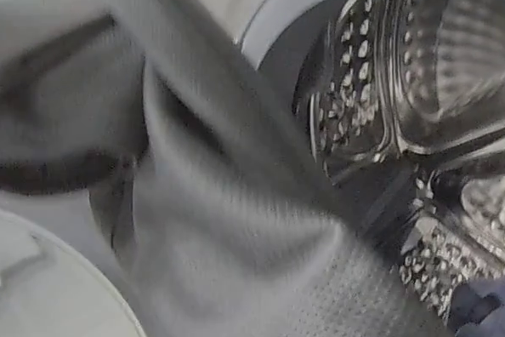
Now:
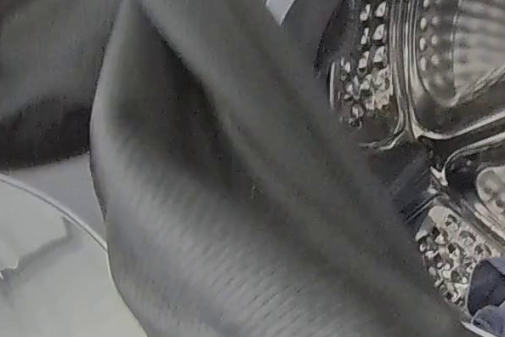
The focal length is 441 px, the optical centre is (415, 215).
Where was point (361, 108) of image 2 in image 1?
[347, 125]
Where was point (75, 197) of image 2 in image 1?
[66, 223]
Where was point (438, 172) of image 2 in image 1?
[424, 184]
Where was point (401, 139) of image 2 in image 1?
[387, 154]
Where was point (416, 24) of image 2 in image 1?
[399, 41]
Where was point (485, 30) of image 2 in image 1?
[466, 48]
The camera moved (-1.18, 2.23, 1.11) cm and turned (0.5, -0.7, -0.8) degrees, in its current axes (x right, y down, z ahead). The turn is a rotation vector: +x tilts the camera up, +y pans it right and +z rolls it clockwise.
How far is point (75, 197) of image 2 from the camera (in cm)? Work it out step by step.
In image 1: (66, 223)
Lens distortion: too large to triangulate
Depth: about 26.0 cm
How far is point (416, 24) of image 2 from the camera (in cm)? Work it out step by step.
In image 1: (399, 41)
Lens distortion: too large to triangulate
Depth: about 50.8 cm
